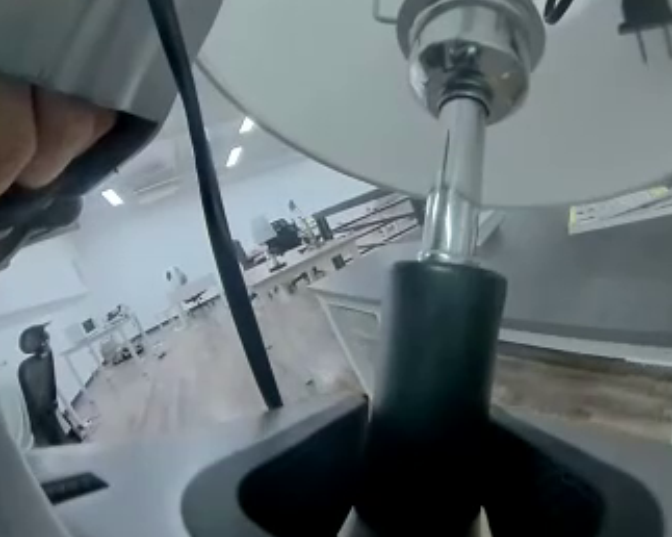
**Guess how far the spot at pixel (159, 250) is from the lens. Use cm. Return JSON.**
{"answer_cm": 610}

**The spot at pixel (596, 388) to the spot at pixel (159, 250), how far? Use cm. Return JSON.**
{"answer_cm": 686}

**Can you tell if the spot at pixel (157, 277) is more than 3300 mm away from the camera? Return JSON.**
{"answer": true}

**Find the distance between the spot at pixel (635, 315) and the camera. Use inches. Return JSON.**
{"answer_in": 11}

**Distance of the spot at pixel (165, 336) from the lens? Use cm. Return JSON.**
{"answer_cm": 573}

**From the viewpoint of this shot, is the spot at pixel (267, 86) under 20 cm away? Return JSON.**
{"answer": true}

